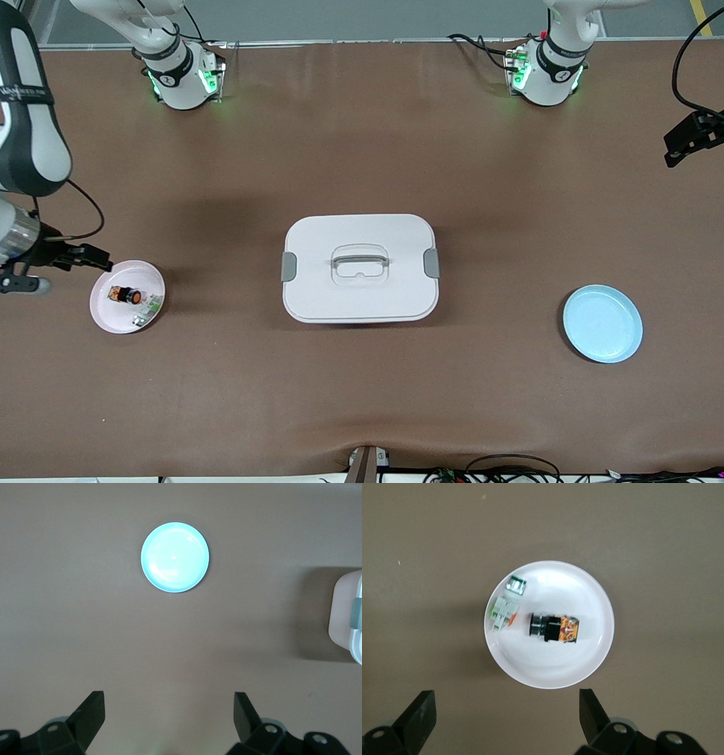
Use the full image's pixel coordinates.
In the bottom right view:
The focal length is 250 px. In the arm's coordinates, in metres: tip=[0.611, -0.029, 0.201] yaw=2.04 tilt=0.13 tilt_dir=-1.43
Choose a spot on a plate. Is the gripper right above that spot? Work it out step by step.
Plate: at (592, 647)
Spot straight below the gripper: (530, 637)
Gap right in the picture ~ 0.088 m
Gap up in the picture ~ -0.018 m
Picture right, in the arm's axes = (cos(yaw), sin(yaw)) = (cos(2.04), sin(2.04)) = (-0.452, 0.892)
Picture up, in the arm's axes = (-sin(yaw), cos(yaw)) = (-0.892, -0.452)
Move = gap right * picture right + gap up * picture up = 0.088 * (-0.452, 0.892) + (-0.018) * (-0.892, -0.452) = (-0.024, 0.087) m
New position = tip + move = (0.611, -0.029) + (-0.024, 0.087) = (0.587, 0.058) m
Length of the move = sqrt((-0.024)**2 + 0.087**2) = 0.090 m
Lined up (within 0.02 m)? 0.090 >= 0.02, so no
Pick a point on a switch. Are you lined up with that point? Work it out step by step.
Switch: at (554, 628)
Spot straight below the gripper: (530, 637)
Gap right in the picture ~ 0.034 m
Gap up in the picture ~ 0.013 m
Picture right, in the arm's axes = (cos(yaw), sin(yaw)) = (cos(2.04), sin(2.04)) = (-0.452, 0.892)
Picture up, in the arm's axes = (-sin(yaw), cos(yaw)) = (-0.892, -0.452)
Move = gap right * picture right + gap up * picture up = 0.034 * (-0.452, 0.892) + 0.013 * (-0.892, -0.452) = (-0.027, 0.024) m
New position = tip + move = (0.611, -0.029) + (-0.027, 0.024) = (0.584, -0.005) m
Length of the move = sqrt((-0.027)**2 + 0.024**2) = 0.036 m
Lined up (within 0.02 m)? 0.036 >= 0.02, so no
